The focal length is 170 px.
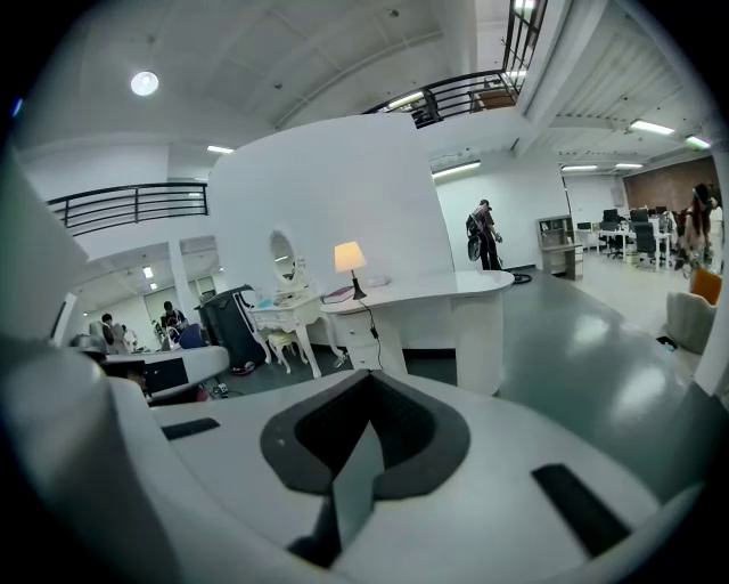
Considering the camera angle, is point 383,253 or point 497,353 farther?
point 383,253

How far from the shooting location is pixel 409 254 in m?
1.316

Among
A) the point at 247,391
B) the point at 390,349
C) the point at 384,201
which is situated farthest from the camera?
the point at 247,391

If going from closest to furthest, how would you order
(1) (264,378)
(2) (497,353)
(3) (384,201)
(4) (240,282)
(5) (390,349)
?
(2) (497,353) < (5) (390,349) < (3) (384,201) < (1) (264,378) < (4) (240,282)

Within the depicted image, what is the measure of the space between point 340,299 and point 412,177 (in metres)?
1.043

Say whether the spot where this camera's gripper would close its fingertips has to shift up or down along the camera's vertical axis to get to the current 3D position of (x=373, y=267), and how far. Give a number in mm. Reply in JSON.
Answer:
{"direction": "up", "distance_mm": 218}

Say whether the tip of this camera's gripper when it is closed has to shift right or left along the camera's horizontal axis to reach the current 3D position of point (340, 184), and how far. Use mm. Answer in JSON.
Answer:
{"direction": "left", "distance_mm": 251}

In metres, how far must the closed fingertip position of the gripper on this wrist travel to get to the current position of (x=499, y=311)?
0.935

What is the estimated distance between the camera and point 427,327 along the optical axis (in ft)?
4.609

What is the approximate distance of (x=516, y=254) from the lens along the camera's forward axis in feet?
9.617

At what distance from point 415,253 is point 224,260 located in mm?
3478

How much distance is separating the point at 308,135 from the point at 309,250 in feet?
4.030

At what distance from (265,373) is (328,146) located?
259.2cm

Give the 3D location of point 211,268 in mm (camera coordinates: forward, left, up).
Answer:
(4619, 5320, 605)

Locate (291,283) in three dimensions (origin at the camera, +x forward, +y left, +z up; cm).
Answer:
(197.2, 93.8, 3.8)

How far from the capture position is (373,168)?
1239 millimetres

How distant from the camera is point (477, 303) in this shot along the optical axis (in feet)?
2.463

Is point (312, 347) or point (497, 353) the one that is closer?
point (497, 353)

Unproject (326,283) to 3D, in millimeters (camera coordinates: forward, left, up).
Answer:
(1758, 442, 33)

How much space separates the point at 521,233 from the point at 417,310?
3295mm

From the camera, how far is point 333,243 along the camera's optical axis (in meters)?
1.590

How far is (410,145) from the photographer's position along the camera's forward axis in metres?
1.075

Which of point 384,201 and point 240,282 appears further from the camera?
point 240,282

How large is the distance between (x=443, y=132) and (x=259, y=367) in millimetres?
4437

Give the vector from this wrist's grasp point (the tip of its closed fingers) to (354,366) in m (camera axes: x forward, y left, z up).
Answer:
(1.101, 0.098, -0.540)

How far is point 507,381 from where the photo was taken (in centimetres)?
92.1

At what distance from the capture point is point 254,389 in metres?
1.534
